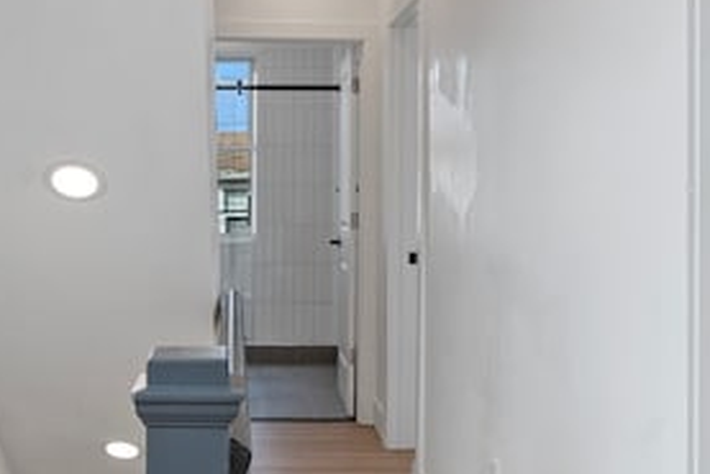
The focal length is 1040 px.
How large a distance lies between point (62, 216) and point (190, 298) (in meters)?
0.44

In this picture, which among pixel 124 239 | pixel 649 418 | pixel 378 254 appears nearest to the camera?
pixel 649 418

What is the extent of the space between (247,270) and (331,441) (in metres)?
2.46

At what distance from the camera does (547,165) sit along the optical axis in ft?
8.57

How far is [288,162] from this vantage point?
741 cm

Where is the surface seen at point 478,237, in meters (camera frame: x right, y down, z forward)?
(0.37, 0.00, 3.30)

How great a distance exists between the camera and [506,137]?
9.84ft

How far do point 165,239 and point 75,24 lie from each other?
670 millimetres

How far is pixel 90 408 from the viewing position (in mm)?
3073

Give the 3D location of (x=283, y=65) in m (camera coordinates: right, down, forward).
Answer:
(-0.52, -1.22, 7.31)

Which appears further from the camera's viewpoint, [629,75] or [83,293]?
[83,293]

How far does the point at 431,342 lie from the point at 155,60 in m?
2.20

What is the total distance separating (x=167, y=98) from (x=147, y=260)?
536 mm

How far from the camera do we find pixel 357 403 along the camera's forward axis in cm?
567

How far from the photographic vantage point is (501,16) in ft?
9.96

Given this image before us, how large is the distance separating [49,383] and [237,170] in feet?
15.3

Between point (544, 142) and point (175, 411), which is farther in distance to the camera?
point (544, 142)

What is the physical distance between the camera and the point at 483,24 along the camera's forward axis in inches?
128

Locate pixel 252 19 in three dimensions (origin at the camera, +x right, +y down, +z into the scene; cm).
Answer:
(-54, -113, 533)

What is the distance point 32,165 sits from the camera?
2.32 metres

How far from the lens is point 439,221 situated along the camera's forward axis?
3935 mm

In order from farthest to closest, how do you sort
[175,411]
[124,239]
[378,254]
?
[378,254]
[124,239]
[175,411]

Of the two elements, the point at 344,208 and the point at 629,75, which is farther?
the point at 344,208
